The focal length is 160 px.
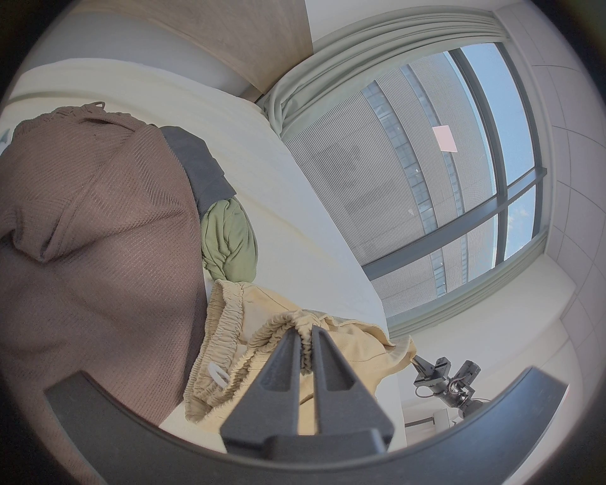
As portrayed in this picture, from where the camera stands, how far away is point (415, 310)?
1.482 metres

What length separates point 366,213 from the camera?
125.6 centimetres

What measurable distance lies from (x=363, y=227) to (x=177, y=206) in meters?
1.348

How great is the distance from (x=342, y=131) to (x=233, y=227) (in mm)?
1110

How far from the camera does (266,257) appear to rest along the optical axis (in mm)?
302

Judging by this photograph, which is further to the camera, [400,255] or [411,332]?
[411,332]

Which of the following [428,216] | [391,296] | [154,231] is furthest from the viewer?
[391,296]

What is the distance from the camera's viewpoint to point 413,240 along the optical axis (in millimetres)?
1325

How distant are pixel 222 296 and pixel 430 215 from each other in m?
1.597

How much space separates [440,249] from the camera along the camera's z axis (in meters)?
1.226

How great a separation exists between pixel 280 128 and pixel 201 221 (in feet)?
3.079

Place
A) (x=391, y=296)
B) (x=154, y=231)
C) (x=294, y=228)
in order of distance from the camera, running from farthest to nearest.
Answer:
(x=391, y=296) > (x=294, y=228) > (x=154, y=231)

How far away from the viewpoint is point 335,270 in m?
0.626

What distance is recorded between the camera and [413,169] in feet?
3.353

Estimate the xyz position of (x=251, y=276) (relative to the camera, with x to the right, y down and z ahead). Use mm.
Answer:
(-72, 47, 223)

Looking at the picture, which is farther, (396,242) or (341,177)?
(396,242)

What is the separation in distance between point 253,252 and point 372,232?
50.86 inches

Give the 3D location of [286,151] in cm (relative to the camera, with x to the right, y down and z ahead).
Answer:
(-9.5, -53.4, 87.7)

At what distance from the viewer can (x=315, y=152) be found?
3.458 feet

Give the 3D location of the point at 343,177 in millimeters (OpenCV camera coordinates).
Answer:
(297, -481, 1131)

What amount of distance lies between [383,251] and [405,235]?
25.0cm

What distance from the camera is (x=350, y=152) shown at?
102.9 cm

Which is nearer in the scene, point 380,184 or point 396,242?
point 380,184
